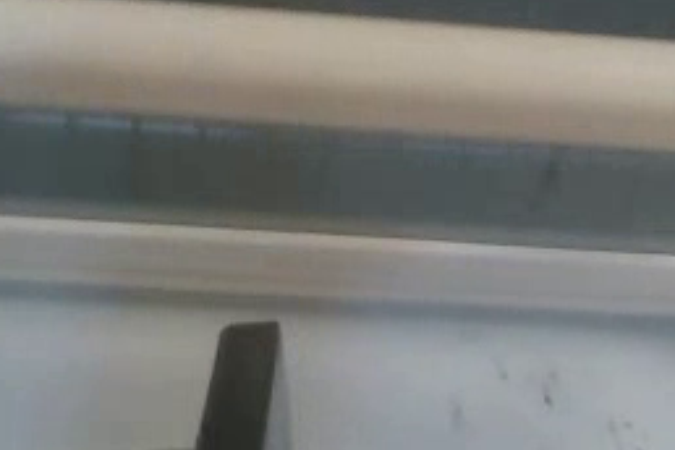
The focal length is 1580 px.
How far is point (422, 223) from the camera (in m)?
0.517
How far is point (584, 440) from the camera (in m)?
0.563
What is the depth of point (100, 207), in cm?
51.0
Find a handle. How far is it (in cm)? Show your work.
Position in the image: (341, 74)
Edge pixels: (351, 129), (360, 19)
Span in the image = sqrt((360 - 351)**2 + (129 - 19)**2) = 110 px
Physical span ~ 2.1 cm
Depth = focal length * physical span / span in the image = 1580 * 2.1 / 110 = 30.2 cm
